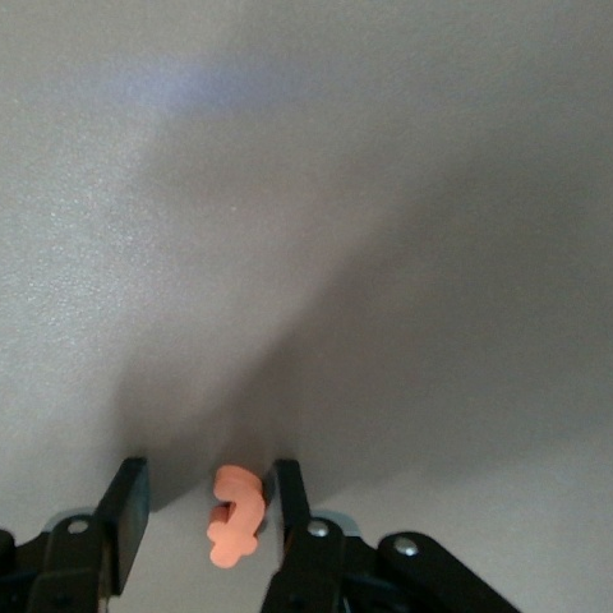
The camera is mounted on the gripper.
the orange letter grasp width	1.7 cm.
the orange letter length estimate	3.2 cm.
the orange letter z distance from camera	15.0 cm.
